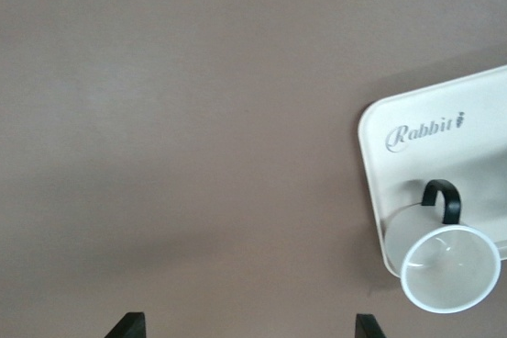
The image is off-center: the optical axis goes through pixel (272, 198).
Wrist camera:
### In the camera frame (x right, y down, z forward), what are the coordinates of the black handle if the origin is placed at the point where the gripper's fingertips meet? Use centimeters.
(18.1, -7.1, 18.0)

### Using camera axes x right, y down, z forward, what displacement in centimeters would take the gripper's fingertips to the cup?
(21.8, 1.5, 26.0)

